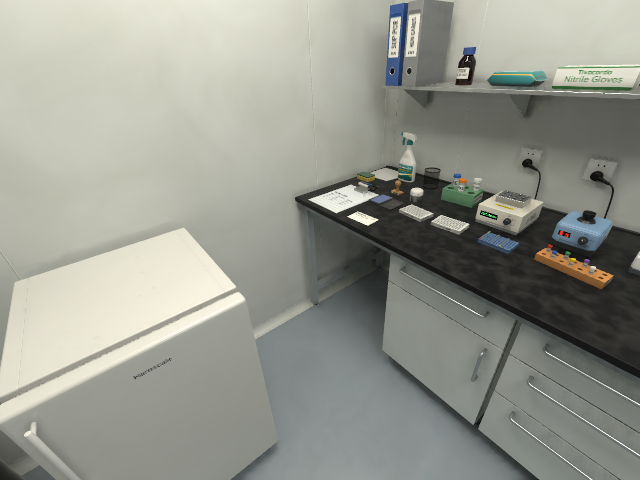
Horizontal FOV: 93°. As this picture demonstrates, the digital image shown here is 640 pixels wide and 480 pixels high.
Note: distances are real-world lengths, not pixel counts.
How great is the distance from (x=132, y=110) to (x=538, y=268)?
58.99 inches

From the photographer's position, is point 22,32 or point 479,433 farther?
point 479,433

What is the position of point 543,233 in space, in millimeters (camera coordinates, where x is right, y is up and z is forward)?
(893, 26, 1202)

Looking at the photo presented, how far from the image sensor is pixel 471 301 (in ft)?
3.400

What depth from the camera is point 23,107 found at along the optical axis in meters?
0.891

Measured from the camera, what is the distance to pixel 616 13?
101.1 centimetres

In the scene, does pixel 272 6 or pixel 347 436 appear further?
pixel 347 436

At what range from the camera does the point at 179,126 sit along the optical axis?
1.165m

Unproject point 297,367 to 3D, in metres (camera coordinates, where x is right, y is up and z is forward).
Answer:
(-0.122, -0.692, 1.634)

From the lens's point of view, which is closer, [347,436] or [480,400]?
[480,400]

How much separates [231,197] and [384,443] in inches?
50.56

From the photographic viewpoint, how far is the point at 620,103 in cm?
107.7

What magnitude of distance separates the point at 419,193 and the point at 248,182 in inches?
32.76

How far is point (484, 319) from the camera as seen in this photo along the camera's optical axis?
102.1cm

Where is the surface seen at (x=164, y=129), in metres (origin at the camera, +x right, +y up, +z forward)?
(-0.588, 0.418, 1.138)

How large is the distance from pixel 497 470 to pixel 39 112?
2047 mm

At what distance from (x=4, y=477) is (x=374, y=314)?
5.708ft

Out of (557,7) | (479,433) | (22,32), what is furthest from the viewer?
(479,433)

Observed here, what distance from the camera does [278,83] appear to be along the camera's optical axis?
1.345 m

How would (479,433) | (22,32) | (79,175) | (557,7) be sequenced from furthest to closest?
(479,433), (557,7), (79,175), (22,32)

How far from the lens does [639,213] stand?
3.735 ft

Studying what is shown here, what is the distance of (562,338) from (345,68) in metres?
1.447

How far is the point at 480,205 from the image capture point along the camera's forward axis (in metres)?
1.252
